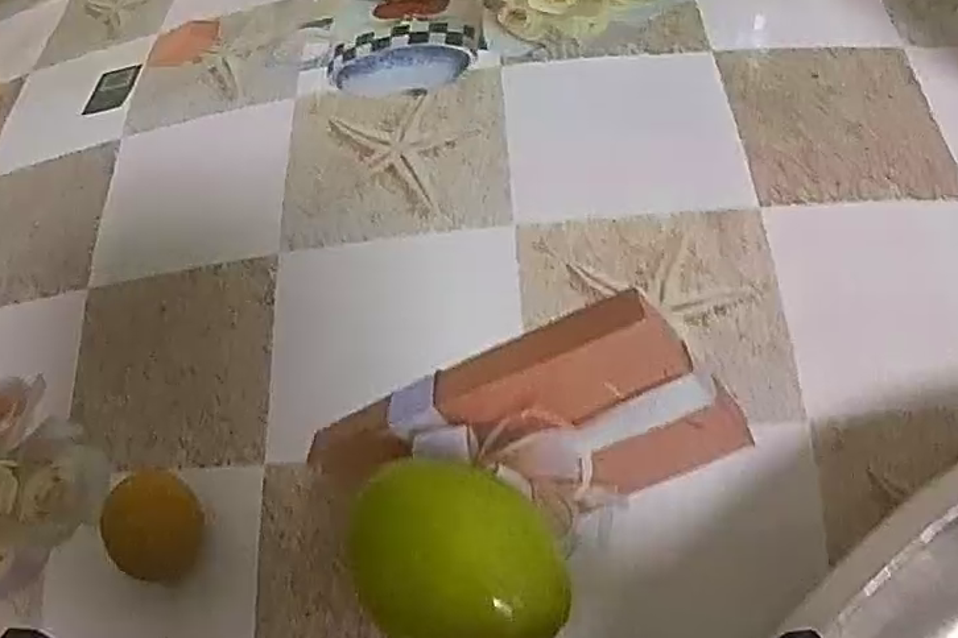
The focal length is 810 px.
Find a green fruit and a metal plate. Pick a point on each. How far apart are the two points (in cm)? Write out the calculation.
Green fruit: at (458, 567), depth ~ 14.7 cm
Metal plate: at (956, 614), depth ~ 14.1 cm
Offset across the image ~ 11.0 cm
Depth offset = 14.7 - 14.1 = 0.6 cm
Total distance = sqrt(offset across the image**2 + depth offset**2) = sqrt(11.0**2 + 0.6**2) = 11.0 cm
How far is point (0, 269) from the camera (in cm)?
25.8
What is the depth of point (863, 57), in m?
0.207
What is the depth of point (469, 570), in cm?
14.7
